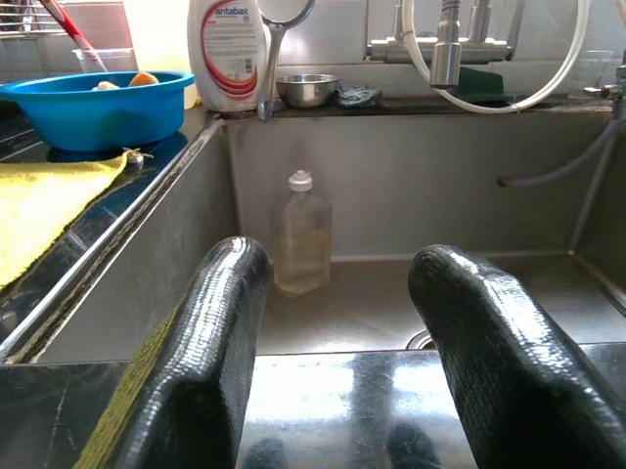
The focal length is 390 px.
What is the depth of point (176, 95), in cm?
37.1
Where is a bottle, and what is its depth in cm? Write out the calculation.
Pixel: (300, 235)
Opposite edges: (276, 233), (331, 233)
Span in pixels = 331 - 276 = 55 px
Real span ≈ 7.7 cm
Distance from the camera = focal length × real span / span in pixels = 390 × 7.7 / 55 = 54.6 cm
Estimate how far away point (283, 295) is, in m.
0.542
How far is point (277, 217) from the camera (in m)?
0.502
